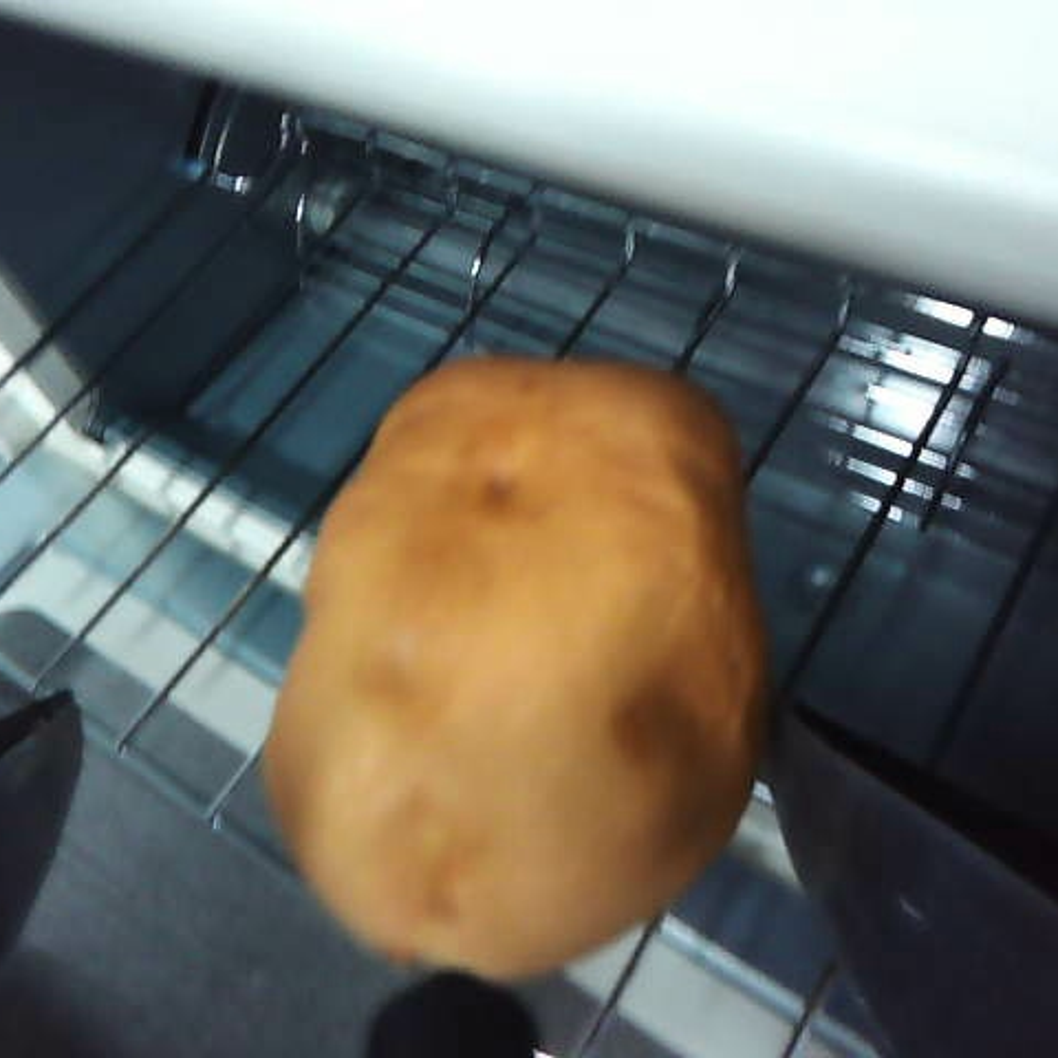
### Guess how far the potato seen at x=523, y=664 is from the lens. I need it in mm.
Approximately 112 millimeters.

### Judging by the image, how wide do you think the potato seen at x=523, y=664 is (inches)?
Around 2.3 inches, I'd say.

